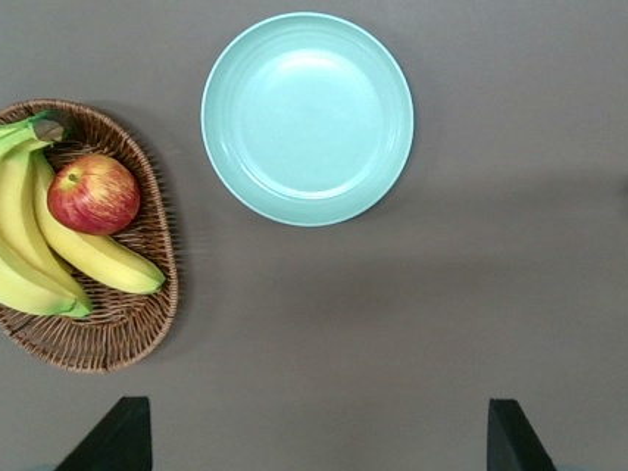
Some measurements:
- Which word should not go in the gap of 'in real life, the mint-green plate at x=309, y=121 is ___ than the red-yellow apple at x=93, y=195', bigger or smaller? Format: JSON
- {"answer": "smaller"}
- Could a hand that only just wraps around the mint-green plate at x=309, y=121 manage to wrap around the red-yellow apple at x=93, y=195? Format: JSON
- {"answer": "yes"}
